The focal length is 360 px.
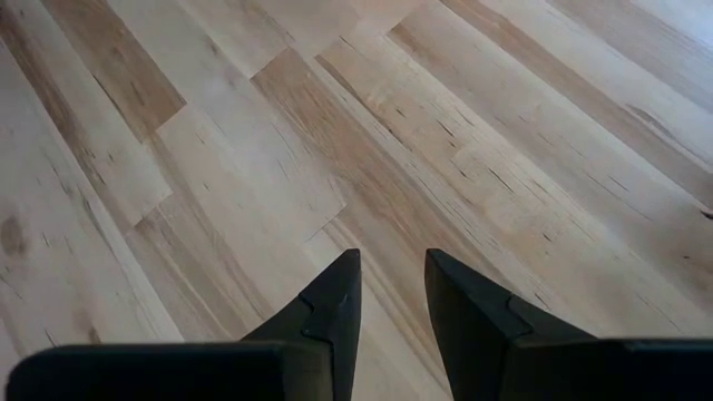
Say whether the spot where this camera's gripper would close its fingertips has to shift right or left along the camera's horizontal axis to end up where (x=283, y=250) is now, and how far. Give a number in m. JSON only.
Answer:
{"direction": "left", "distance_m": 0.057}

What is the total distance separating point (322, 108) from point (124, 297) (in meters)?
0.17

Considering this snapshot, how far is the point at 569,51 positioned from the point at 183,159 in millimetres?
258

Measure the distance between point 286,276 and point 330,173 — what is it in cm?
6.7

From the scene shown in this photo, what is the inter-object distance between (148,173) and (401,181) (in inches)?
6.80

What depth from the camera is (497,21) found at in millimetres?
234

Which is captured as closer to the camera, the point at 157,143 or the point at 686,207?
the point at 686,207

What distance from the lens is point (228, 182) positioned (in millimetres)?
235

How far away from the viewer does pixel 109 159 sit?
255mm

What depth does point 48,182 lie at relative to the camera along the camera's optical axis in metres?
0.26

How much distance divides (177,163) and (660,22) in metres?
0.32

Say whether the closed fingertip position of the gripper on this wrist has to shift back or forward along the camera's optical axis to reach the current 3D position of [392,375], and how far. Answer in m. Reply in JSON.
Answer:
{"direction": "forward", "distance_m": 0.079}

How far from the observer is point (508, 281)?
0.19 m

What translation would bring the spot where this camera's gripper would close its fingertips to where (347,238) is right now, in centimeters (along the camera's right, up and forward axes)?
(-1.9, -0.3, 10.3)

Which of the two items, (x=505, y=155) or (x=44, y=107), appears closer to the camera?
(x=505, y=155)

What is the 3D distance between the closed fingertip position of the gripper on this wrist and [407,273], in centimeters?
9.6

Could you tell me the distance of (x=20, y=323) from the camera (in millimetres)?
233

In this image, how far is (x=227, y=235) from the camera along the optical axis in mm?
225

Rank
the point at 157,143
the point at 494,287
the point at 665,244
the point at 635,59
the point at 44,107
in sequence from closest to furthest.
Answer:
the point at 494,287 < the point at 665,244 < the point at 635,59 < the point at 157,143 < the point at 44,107

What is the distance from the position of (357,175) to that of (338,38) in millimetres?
102

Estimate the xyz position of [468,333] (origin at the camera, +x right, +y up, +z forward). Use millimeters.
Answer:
(22, -27, 74)

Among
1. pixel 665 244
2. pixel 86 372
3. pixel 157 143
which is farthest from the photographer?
pixel 157 143

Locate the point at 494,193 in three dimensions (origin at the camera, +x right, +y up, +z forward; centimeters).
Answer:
(7.5, 0.5, 20.5)

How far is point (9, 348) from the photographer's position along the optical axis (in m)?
0.23

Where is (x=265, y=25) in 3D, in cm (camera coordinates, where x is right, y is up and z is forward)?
(-7.0, 12.9, 26.4)

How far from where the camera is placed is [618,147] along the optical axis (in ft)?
0.66

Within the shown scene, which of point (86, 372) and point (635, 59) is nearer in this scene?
point (86, 372)
